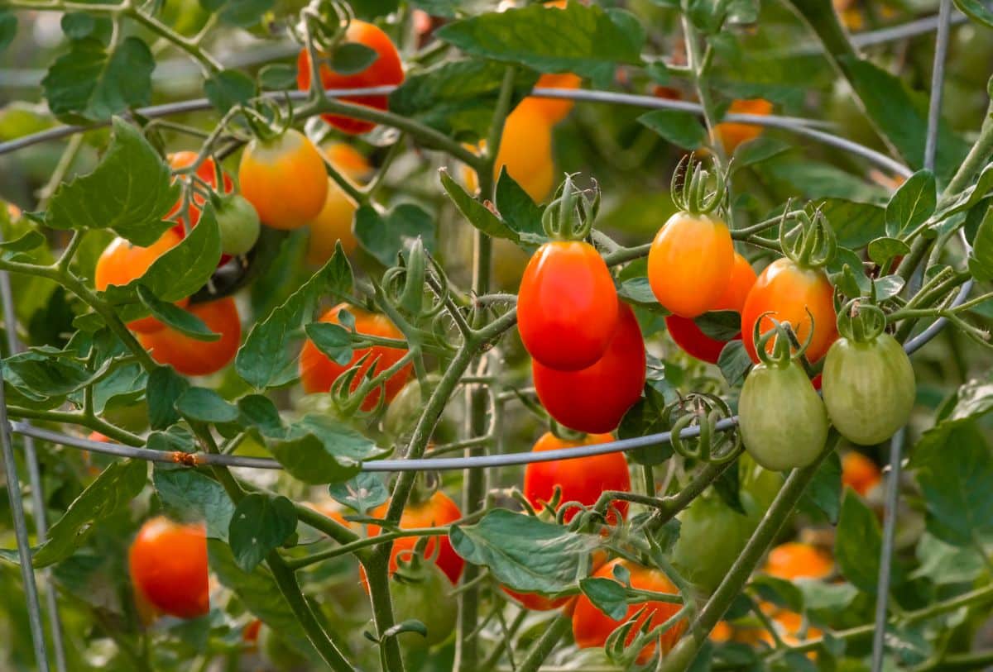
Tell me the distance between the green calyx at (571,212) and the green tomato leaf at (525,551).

Roughly 4.5 in.

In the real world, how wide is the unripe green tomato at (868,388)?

I'd put it at 1.3 in.

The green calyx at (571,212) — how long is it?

Looks like 0.9 in.

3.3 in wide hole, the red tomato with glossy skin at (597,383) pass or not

yes

